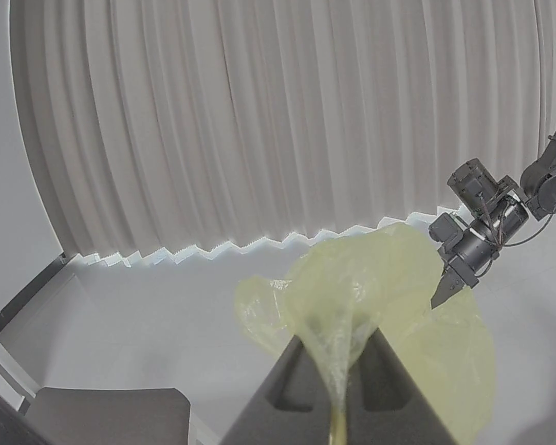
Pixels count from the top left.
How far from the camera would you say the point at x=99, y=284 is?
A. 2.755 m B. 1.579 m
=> B
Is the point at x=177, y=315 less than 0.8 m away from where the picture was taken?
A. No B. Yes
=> A
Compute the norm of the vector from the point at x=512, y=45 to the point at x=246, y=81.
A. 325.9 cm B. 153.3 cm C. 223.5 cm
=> B
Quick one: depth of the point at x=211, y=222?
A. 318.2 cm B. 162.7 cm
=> B
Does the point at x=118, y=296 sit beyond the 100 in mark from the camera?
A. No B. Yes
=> A
